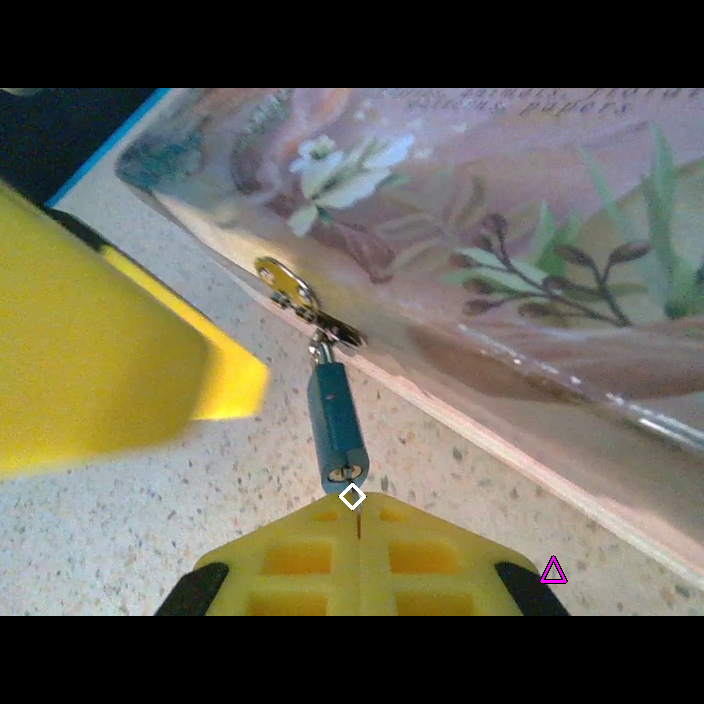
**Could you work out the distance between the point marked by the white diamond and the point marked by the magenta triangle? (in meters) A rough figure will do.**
0.07 m

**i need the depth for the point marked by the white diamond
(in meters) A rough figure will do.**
0.09 m

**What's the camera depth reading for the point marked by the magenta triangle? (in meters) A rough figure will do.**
0.11 m

